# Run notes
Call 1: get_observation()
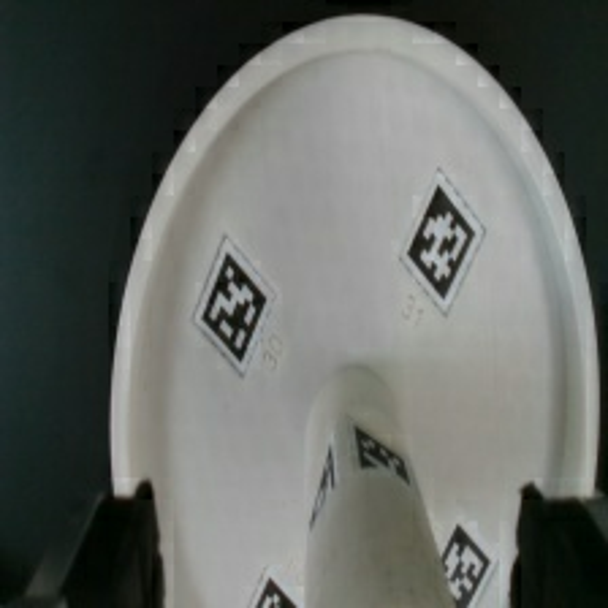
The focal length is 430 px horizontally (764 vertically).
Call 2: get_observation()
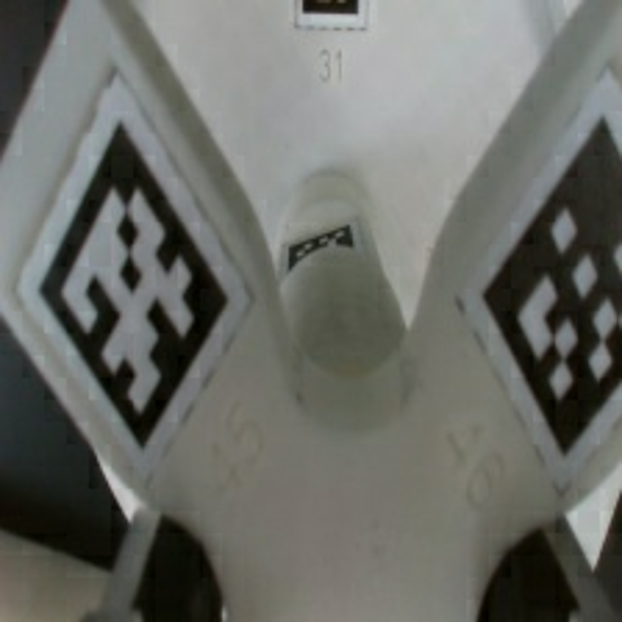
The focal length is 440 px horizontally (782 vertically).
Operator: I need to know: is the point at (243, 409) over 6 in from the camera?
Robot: Nope.
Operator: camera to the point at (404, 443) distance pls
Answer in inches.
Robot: 2.6
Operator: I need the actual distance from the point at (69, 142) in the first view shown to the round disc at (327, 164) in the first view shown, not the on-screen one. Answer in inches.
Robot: 4.2
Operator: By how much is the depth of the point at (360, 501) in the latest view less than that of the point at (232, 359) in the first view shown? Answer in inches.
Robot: 4.9
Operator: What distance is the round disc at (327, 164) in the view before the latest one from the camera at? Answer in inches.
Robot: 7.0
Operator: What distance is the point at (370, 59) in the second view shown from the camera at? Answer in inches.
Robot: 6.4
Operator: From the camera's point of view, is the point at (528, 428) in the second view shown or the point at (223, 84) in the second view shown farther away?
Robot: point at (223, 84) in the second view shown
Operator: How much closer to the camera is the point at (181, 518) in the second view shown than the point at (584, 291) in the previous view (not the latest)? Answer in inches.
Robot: 4.3
